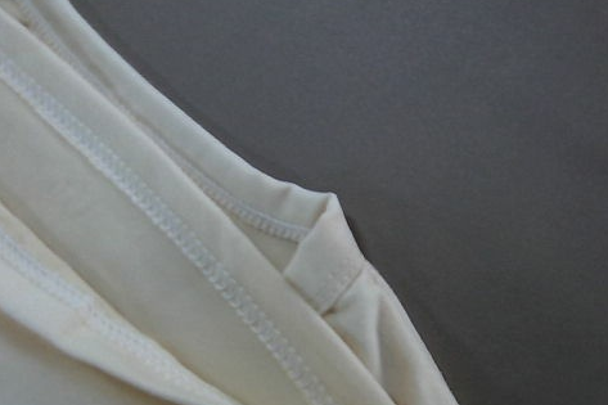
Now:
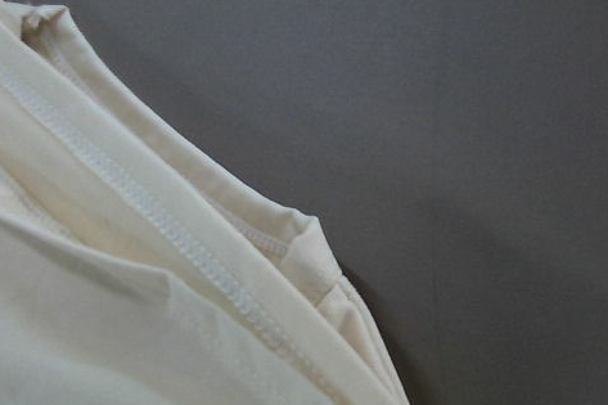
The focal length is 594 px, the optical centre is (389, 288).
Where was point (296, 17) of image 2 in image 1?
out of view
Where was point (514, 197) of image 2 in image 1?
out of view
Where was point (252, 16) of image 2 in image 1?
out of view
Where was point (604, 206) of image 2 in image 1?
out of view
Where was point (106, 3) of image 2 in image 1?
out of view
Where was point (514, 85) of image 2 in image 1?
out of view
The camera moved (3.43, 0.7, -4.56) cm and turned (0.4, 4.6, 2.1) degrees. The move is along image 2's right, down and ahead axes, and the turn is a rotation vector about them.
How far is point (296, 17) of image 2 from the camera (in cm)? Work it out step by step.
Match in image 1: out of view, so can't triangulate
Depth by eye ≈ 22.0 cm
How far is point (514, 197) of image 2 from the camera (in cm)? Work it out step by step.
Match in image 1: out of view, so can't triangulate
Depth by eye ≈ 20.4 cm
